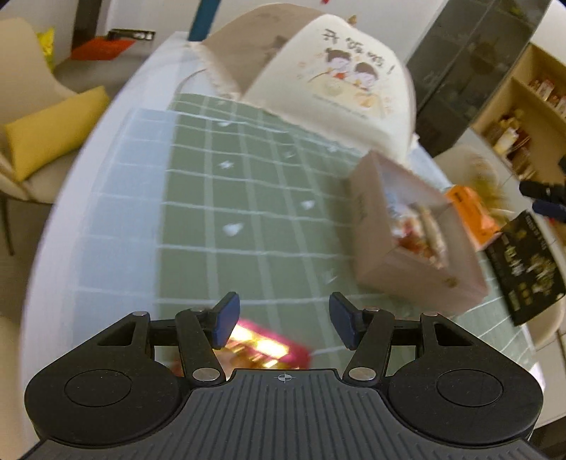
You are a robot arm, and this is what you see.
I wonder if point x=289, y=109 is further away from the camera than point x=429, y=150.
=> no
Could you estimate how far point x=375, y=314 is from the camera? I need it in centimetres. Roughly is fine. Number only.
=> 9
please estimate depth for point x=242, y=92
I need it in centimetres. Roughly is fine. Number only.
=> 44
